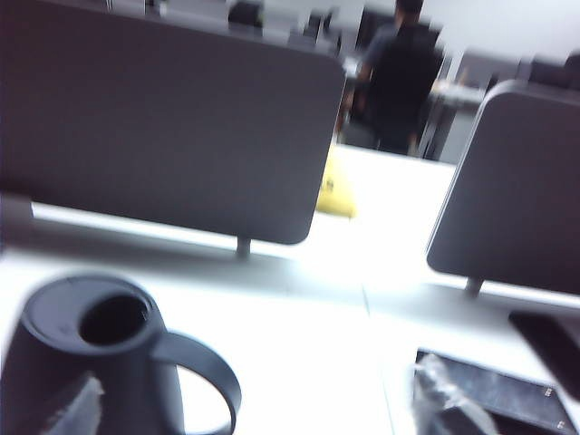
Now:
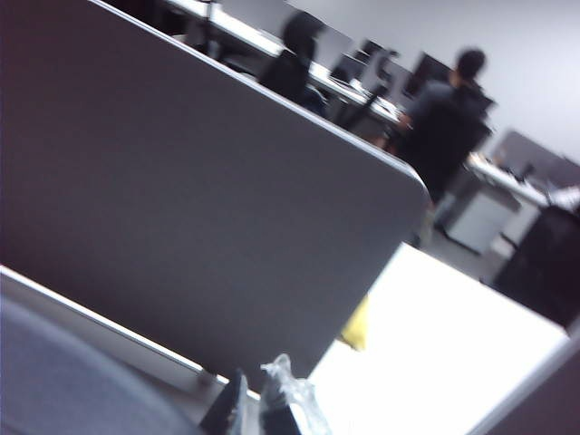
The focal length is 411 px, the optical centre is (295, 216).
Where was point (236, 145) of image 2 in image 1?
[207, 63]
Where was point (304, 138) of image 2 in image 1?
[249, 43]
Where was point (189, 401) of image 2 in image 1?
[233, 267]
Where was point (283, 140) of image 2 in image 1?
[236, 50]
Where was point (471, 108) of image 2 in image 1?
[421, 42]
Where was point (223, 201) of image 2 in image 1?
[211, 108]
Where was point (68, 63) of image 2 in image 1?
[85, 43]
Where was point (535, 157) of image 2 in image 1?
[497, 66]
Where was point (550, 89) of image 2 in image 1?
[491, 2]
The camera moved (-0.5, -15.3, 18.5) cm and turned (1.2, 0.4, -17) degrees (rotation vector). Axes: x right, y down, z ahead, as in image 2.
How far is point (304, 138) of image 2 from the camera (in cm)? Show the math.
In image 1: (249, 43)
Lens distortion: small
Corrected for the turn = (249, 43) rotated by (-1.2, -0.4, 17) degrees = (297, 47)
Disparity in y = 47 - 138 = -91 px
Pixels from centre = 47 - 216 = -169 px
Depth = (focal length · move down - pixels from centre · move ahead) / disparity = (411 · (-15.3) - (-169) · 18.5) / (-91) = (-6288.3 - (-3126.5)) / (-91) = -3161.8 / (-91) = 34.7 cm
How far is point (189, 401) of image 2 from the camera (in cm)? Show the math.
In image 1: (233, 267)
Lens distortion: small
Corrected for the turn = (233, 267) rotated by (-1.2, -0.4, 17) degrees = (216, 255)
Disparity in y = 255 - 401 = -146 px
Pixels from centre = 255 - 216 = 39 px
Depth = (focal length · move down - pixels from centre · move ahead) / disparity = (411 · (-15.3) - 39 · 18.5) / (-146) = (-6288.3 - 721.5) / (-146) = -7009.8 / (-146) = 48.0 cm
